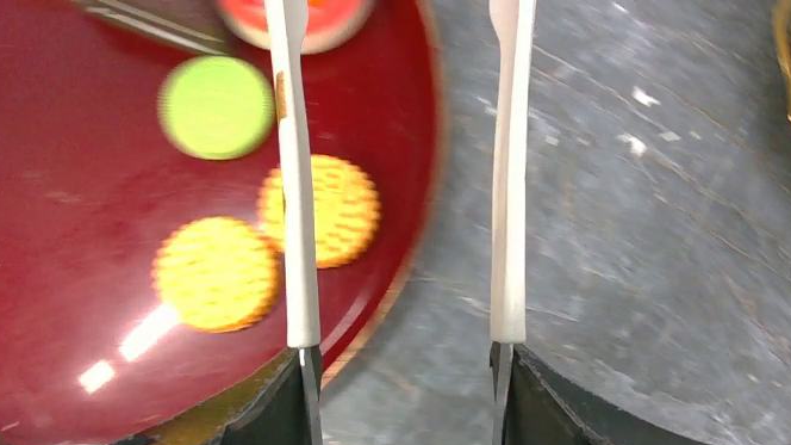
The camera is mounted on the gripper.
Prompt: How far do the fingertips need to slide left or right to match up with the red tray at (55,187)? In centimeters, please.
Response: left: 15.3

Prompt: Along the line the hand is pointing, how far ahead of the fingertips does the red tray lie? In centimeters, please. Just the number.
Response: 9.2

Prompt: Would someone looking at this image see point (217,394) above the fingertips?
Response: no

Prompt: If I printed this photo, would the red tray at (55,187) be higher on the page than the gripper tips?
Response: yes

